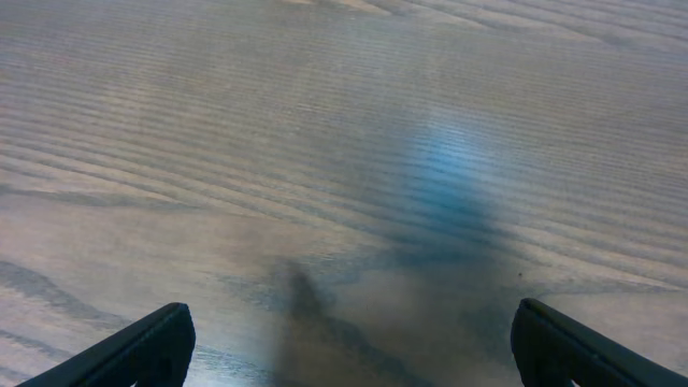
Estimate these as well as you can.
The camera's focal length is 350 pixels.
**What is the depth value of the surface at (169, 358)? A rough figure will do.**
Roughly 88 mm

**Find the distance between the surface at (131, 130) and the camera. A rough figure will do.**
Roughly 219 mm

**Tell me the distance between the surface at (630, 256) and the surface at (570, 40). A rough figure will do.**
Roughly 164 mm

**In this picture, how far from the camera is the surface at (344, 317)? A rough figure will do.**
Roughly 172 mm

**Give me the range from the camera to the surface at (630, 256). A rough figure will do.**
Roughly 185 mm

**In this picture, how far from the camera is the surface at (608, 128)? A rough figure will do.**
Roughly 222 mm

